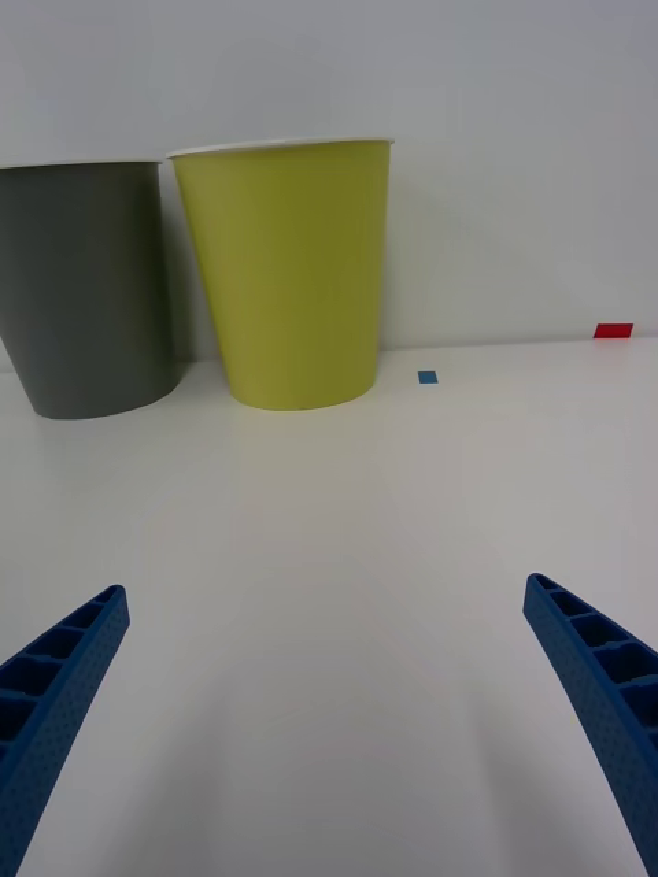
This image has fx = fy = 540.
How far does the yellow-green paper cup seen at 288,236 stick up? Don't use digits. Twenty-three centimetres.
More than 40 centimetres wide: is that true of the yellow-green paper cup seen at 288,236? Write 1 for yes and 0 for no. 0
